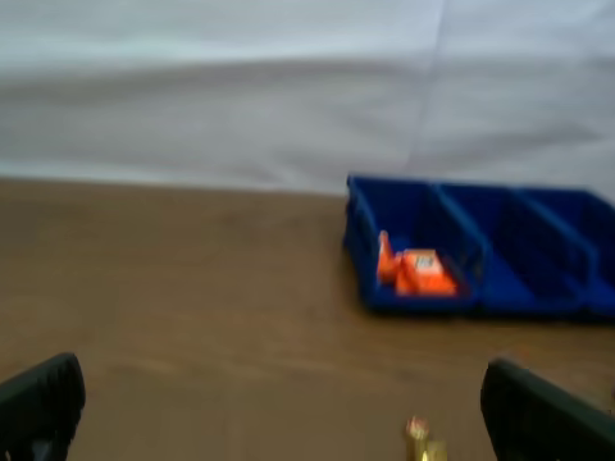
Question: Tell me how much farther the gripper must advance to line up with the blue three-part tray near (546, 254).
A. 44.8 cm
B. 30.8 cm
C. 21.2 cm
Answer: B

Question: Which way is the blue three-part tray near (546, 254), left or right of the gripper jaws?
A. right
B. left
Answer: A

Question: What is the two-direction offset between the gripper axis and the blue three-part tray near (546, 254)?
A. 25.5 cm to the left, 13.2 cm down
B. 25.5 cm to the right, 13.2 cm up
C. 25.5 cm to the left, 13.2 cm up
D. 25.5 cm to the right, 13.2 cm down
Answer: D

